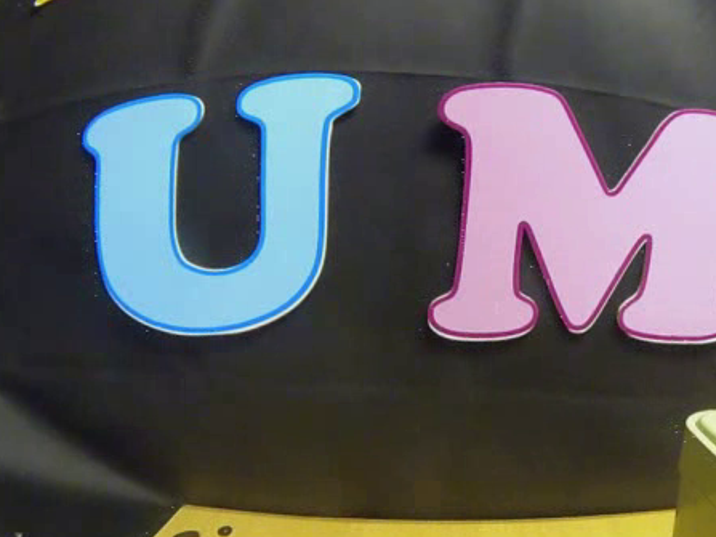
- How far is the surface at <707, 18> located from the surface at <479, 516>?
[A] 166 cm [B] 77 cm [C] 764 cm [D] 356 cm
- [B] 77 cm
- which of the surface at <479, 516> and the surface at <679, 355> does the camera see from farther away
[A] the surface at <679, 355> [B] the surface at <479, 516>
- [B] the surface at <479, 516>
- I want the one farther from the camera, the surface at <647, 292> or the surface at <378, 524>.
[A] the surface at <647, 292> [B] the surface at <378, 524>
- [B] the surface at <378, 524>
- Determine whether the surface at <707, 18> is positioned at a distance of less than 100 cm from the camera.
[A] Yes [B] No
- [A] Yes
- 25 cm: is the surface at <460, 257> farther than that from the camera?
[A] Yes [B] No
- [A] Yes
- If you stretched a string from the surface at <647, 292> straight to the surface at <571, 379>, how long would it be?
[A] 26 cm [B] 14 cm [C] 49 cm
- [B] 14 cm
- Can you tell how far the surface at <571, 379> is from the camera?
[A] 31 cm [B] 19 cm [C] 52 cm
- [C] 52 cm
